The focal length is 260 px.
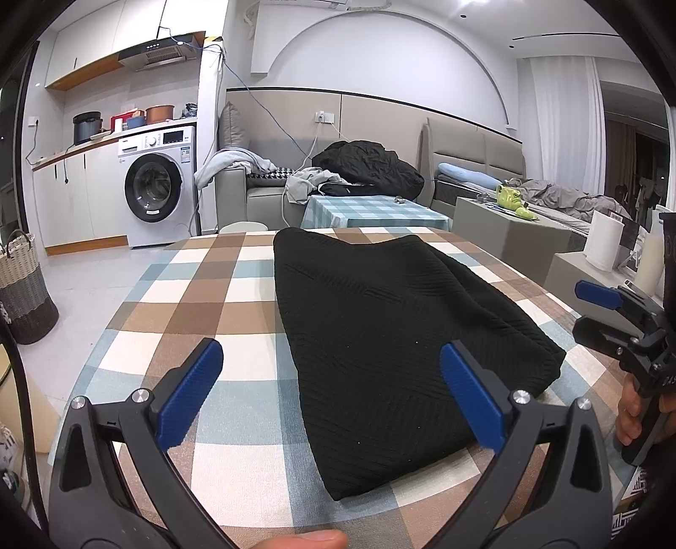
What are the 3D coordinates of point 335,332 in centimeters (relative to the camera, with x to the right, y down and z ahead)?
(0.5, 5.8, 23.5)

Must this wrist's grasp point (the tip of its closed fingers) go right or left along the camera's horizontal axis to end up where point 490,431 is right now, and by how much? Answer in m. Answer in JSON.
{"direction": "right", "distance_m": 0.052}

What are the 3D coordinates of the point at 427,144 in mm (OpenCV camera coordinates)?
(1061, -1374, 2486)

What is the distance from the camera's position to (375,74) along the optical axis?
7.084ft

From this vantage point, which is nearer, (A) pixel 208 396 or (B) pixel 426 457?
(B) pixel 426 457

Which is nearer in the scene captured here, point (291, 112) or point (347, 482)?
point (347, 482)

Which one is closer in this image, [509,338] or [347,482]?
[347,482]

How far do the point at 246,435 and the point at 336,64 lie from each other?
9.556 feet

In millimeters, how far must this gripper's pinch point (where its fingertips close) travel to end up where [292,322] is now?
118

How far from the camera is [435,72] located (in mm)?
2241

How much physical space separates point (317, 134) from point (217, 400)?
101.64 inches

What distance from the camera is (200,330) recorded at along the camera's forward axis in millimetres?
256

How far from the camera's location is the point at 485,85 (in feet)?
7.965

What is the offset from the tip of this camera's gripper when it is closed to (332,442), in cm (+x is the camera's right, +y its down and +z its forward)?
(0.1, 7.1, 0.5)

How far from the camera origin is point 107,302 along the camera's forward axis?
1.132 m

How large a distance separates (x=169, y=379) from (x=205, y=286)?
293 millimetres

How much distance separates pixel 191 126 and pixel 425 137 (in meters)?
2.344

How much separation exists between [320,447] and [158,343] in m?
0.203

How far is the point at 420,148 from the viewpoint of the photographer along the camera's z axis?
101.81 inches

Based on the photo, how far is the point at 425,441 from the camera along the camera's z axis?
0.135 m

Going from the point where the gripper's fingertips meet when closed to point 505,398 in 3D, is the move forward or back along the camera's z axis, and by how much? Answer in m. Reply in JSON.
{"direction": "back", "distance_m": 0.066}

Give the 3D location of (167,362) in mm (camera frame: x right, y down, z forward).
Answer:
(-157, 89, 206)

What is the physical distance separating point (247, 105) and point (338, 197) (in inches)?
58.35

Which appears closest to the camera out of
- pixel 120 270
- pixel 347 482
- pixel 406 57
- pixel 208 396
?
pixel 347 482

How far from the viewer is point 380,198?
5.286 feet

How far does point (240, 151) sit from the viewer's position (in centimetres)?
163.7

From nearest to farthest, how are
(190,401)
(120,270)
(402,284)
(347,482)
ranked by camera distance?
(190,401), (347,482), (402,284), (120,270)
